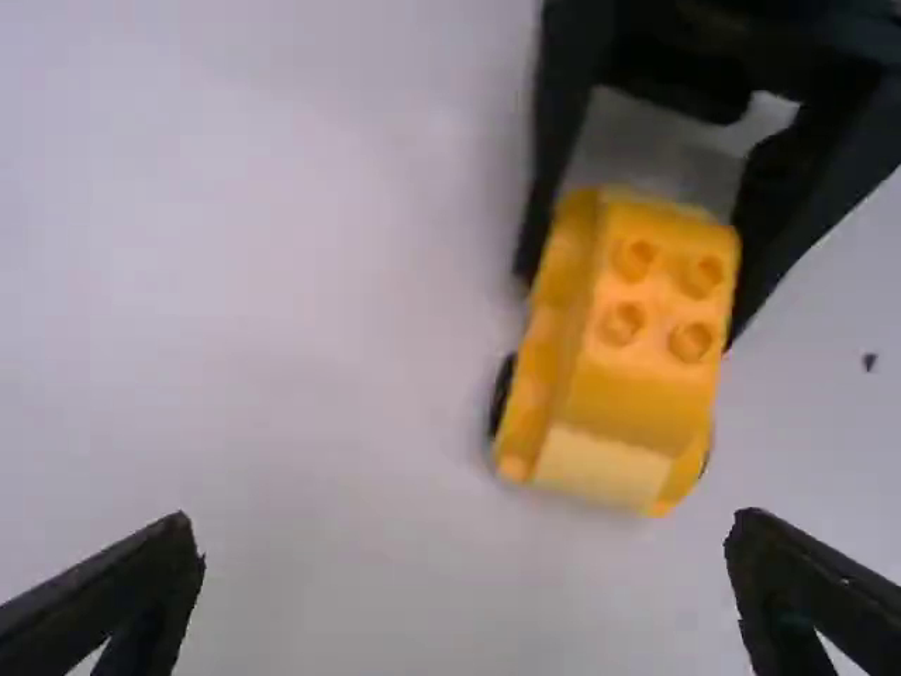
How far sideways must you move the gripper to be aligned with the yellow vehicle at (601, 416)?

right: 3.4 cm

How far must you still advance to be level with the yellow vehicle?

4.6 cm

